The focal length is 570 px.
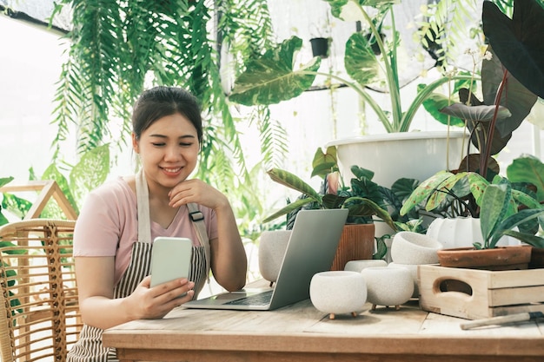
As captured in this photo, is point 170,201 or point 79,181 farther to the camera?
point 79,181

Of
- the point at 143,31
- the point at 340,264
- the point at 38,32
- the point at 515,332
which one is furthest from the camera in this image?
the point at 38,32

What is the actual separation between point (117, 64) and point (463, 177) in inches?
56.2

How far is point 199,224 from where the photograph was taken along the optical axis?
1480mm

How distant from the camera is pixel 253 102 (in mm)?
2111

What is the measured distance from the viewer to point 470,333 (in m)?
0.72

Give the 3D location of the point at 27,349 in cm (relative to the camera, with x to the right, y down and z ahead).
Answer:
(-68, 47, 158)

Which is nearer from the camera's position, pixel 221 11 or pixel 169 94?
pixel 169 94

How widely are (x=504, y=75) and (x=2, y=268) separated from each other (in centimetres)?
128

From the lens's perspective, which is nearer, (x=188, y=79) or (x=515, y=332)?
(x=515, y=332)

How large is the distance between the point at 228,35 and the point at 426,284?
5.68ft

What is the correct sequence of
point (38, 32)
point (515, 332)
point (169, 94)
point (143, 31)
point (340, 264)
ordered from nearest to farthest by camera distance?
point (515, 332) → point (340, 264) → point (169, 94) → point (143, 31) → point (38, 32)

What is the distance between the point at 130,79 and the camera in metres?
2.17

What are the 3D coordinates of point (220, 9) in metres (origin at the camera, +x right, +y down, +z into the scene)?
(-0.21, -0.70, 2.30)

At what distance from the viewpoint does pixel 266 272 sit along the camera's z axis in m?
1.31

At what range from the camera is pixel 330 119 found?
414 centimetres

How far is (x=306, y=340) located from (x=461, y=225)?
1.67 feet

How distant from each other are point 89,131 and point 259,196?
1.90m

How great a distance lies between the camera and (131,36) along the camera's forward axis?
6.98 feet

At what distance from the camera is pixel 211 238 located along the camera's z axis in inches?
61.7

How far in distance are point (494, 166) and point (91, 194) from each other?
1.12 metres

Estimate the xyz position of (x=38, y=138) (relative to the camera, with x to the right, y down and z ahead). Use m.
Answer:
(-1.26, -0.23, 3.06)

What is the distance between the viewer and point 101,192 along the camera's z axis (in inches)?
53.6
